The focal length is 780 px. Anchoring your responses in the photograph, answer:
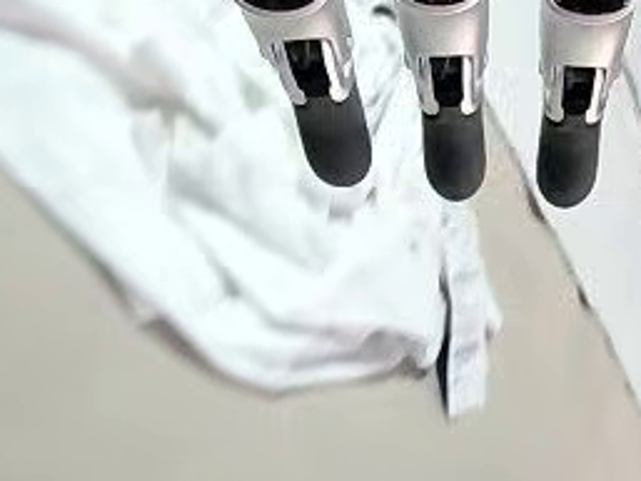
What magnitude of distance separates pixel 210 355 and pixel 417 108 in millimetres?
170

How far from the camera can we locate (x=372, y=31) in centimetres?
39.4

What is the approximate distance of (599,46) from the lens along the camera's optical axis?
0.440 feet

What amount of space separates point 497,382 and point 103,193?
25.9 cm

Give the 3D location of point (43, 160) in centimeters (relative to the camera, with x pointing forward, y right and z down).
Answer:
(29.3, -8.8, -2.5)

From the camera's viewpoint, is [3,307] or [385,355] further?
[385,355]

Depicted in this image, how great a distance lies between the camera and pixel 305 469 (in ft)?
1.10

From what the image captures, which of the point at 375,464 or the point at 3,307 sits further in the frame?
the point at 375,464

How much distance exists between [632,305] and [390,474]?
396mm

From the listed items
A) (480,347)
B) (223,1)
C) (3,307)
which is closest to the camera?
(3,307)

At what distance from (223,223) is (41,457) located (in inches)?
4.30

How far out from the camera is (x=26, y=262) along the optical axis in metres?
0.28

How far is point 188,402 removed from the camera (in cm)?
30.8

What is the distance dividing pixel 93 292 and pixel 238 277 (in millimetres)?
55

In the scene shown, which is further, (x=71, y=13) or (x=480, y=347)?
(x=480, y=347)

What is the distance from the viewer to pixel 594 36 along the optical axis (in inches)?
5.24

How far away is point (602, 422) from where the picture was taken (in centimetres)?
56.4

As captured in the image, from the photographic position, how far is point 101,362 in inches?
11.44

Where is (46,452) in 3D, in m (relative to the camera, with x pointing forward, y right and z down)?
(0.274, -0.087, 0.070)

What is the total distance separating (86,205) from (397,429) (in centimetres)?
17.6

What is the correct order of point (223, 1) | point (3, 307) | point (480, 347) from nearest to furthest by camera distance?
point (3, 307)
point (223, 1)
point (480, 347)

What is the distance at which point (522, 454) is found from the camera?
18.01 inches

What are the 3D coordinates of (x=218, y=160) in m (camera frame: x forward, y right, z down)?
(0.324, -0.037, -0.030)
